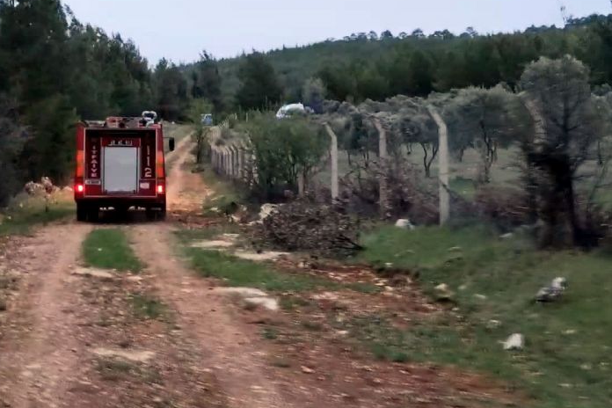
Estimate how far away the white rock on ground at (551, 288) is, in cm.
1132.8
